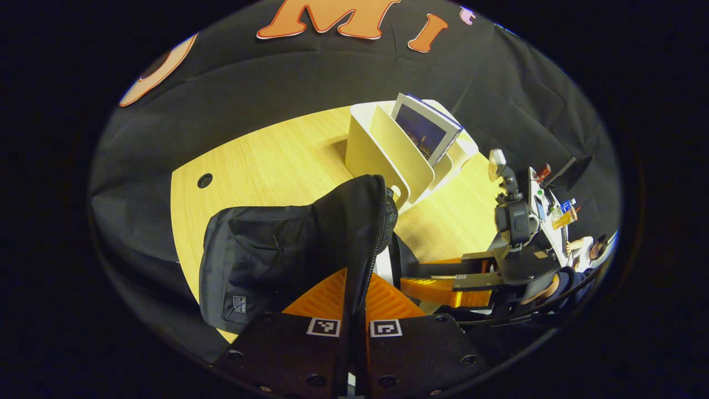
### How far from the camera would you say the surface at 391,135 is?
15.3 in.

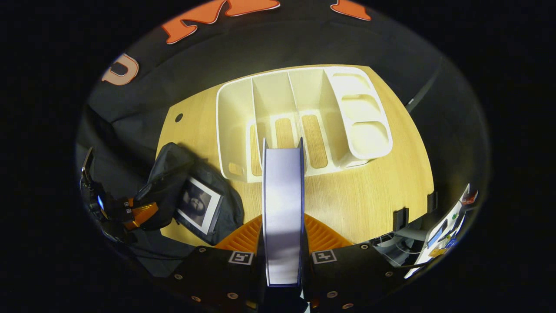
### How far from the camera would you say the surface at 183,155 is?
14.7 in.

